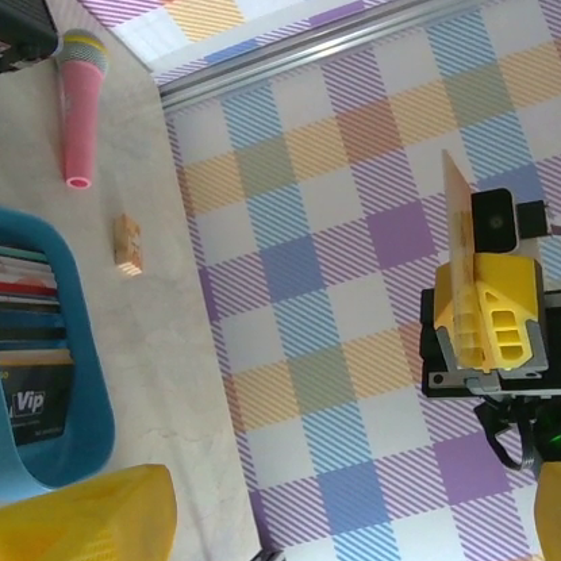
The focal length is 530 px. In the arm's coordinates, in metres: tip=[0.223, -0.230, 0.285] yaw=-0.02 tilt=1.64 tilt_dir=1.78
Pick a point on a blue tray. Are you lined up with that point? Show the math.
Blue tray: pixel (80, 371)
Spot straight below the gripper: left of the picture
Offset right in the picture ≈ 0.020 m
Offset up in the picture ≈ 0.295 m
Picture right, in the arm's axes = (cos(yaw), sin(yaw)) = (cos(-0.02), sin(-0.02)) = (1.000, -0.020)
Picture up, in the arm's axes = (-sin(yaw), cos(yaw)) = (0.020, 1.000)
Move = offset right × picture right + offset up × picture up = 0.020 × (1.000, -0.020) + 0.295 × (0.020, 1.000) = (0.026, 0.295) m
Target = tip + move = (0.223, -0.230) + (0.026, 0.295) = (0.249, 0.065) m
Length of the move = √(0.026² + 0.295²) = 0.296 m
Lined up (within 0.02 m)? 0.296 ≥ 0.02, so no
